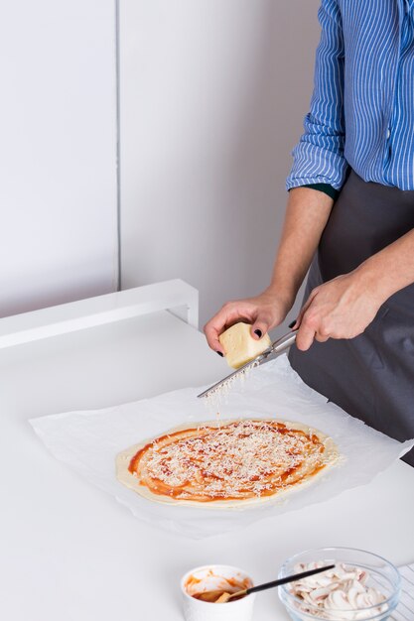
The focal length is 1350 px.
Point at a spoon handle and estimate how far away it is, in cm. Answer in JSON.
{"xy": [288, 579], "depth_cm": 149.4}
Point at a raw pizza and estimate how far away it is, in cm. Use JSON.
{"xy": [225, 462], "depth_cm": 182.9}
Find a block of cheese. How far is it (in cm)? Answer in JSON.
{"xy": [241, 344], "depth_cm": 184.2}
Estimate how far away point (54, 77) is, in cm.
225.2
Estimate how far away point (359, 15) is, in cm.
188.2
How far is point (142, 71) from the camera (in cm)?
237.5
